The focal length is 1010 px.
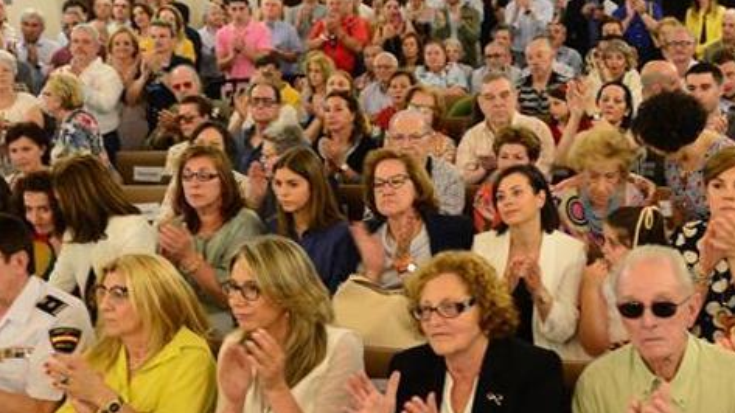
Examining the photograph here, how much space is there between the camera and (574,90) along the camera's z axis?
5435 mm

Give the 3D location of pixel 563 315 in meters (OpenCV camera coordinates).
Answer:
(0.65, 0.37, 3.35)

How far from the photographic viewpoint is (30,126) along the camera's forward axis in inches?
211

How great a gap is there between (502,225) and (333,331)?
0.99m

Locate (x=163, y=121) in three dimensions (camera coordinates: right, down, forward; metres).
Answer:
(-1.34, -0.56, 6.84)

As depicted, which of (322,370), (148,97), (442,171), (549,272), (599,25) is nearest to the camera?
(322,370)

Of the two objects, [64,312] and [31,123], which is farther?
[31,123]

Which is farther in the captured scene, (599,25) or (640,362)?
(599,25)

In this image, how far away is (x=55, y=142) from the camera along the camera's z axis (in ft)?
20.1

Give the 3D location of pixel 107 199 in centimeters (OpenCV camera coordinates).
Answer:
(-108, -3, 435)

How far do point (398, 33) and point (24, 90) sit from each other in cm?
332

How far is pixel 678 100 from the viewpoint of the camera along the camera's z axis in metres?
4.31

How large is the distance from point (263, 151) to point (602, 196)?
7.08 ft

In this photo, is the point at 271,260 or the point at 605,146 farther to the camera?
the point at 605,146

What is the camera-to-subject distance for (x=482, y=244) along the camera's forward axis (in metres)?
3.72

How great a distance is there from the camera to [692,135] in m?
4.33

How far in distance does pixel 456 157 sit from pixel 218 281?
195 cm

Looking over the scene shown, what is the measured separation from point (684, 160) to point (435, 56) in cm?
360

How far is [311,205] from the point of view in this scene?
165 inches

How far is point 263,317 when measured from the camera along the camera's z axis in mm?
2979

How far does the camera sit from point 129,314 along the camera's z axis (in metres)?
3.05

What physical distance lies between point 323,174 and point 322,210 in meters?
0.15

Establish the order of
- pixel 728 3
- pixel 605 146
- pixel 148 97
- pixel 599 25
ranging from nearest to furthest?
pixel 605 146 → pixel 148 97 → pixel 599 25 → pixel 728 3
